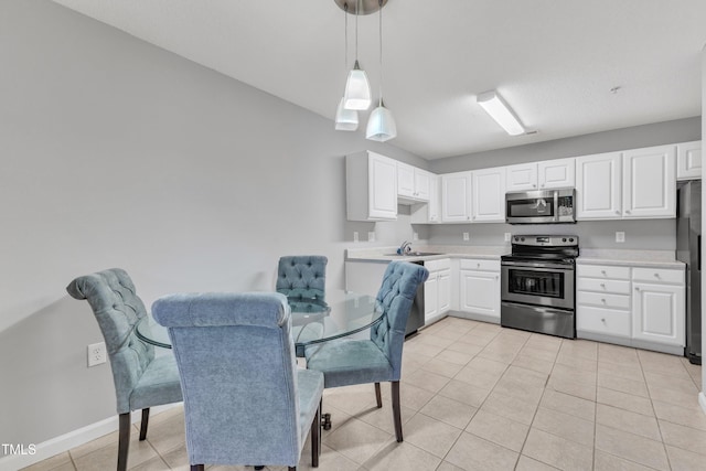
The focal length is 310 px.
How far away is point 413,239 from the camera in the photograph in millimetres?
4824

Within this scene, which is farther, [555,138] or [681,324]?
[555,138]

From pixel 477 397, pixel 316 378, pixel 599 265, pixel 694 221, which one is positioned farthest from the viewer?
pixel 599 265

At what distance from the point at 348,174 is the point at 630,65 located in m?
2.51

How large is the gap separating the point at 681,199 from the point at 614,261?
83cm

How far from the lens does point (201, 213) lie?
229 centimetres

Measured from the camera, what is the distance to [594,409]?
2064 mm

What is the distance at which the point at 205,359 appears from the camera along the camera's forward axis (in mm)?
1024

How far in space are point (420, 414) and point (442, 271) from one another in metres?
2.22

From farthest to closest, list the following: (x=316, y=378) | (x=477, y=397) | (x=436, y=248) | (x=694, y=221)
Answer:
1. (x=436, y=248)
2. (x=694, y=221)
3. (x=477, y=397)
4. (x=316, y=378)

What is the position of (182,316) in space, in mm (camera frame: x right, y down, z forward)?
(-519, 245, 935)

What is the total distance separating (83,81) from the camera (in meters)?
1.79

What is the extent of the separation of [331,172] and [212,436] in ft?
8.77

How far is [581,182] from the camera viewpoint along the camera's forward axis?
3572 millimetres

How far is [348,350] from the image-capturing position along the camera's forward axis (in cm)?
182

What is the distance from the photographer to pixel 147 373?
5.07ft

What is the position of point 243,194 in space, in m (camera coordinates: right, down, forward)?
(-0.91, -0.34, 2.54)

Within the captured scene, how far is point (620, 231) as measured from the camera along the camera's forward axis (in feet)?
11.8

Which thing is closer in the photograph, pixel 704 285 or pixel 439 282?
pixel 704 285

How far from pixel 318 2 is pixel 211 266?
1865 mm

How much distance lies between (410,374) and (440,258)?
1.72 meters

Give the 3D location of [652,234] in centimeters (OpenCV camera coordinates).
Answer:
(335, -1, 343)

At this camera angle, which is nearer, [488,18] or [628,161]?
[488,18]
